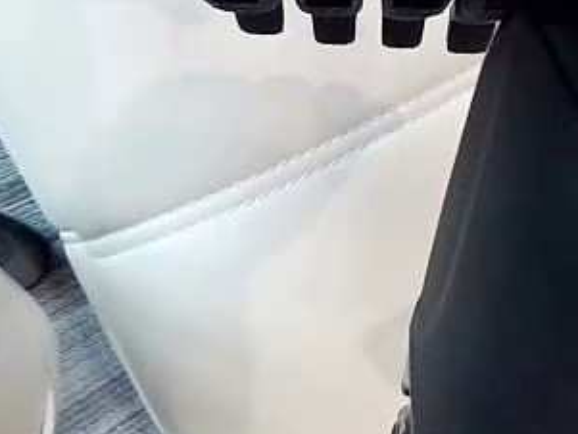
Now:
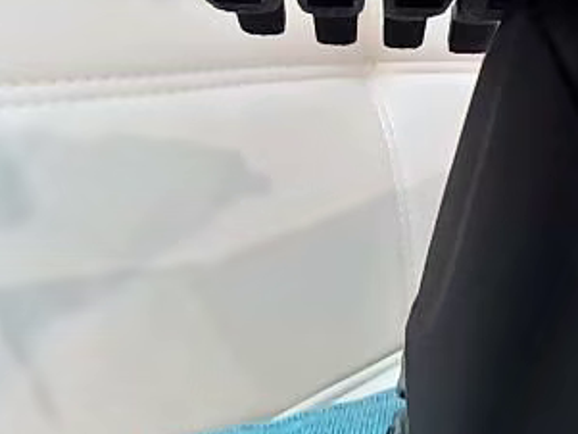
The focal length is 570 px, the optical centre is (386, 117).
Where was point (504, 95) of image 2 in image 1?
on the gripper
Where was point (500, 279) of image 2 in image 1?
on the gripper
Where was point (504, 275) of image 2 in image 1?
on the gripper
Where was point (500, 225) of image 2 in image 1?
on the gripper
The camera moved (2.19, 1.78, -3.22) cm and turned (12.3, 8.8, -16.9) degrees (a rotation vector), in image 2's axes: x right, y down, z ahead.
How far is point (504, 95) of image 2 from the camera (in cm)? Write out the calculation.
Same point in image 1: it moves with the camera, so can't triangulate
Depth by eye ~ 6.0 cm
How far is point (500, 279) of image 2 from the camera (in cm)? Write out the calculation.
Same point in image 1: it moves with the camera, so can't triangulate
Depth by eye ~ 6.1 cm
